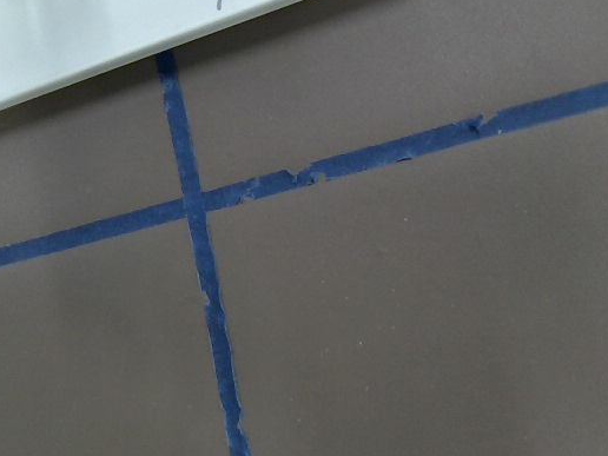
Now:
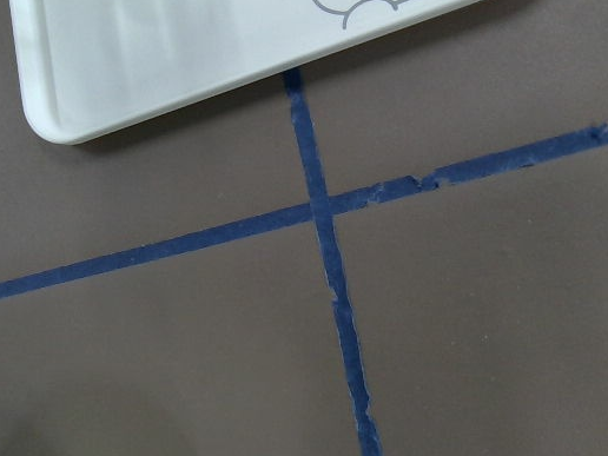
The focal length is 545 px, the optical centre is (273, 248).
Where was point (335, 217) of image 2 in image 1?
[208, 214]
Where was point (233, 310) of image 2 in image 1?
[102, 316]
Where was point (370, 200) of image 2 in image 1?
[245, 196]
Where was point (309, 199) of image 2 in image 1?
[181, 195]
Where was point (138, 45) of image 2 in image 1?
[4, 24]
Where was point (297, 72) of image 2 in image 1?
[171, 56]
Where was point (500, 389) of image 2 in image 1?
[374, 400]
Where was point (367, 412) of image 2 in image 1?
[238, 426]
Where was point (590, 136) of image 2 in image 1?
[469, 128]
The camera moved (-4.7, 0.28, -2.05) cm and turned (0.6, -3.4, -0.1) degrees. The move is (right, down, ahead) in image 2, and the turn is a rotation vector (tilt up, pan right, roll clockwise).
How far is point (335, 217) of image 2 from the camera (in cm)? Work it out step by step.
In image 1: (208, 214)
Lens distortion: small
With the camera's turn undone = (208, 214) rotated by (-0.6, 3.4, 0.1) degrees = (241, 220)
Shift in x = 241 − 335 = -94 px
Pixels from centre = 241 − 273 = -32 px
Depth = (focal length × move right − pixels from centre × move ahead) / shift = (545 × (-4.7) − (-32) × (-2.05)) / (-94) = (-2561.5 − 65.6) / (-94) = -2627.1 / (-94) = 27.9 cm
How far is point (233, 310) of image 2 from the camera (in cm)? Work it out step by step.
In image 1: (102, 316)
Lens distortion: small
With the camera's turn undone = (102, 316) rotated by (-0.6, 3.4, 0.1) degrees = (137, 320)
Shift in x = 137 − 233 = -96 px
Pixels from centre = 137 − 273 = -136 px
Depth = (focal length × move right − pixels from centre × move ahead) / shift = (545 × (-4.7) − (-136) × (-2.05)) / (-96) = (-2561.5 − 278.8) / (-96) = -2840.3 / (-96) = 29.6 cm
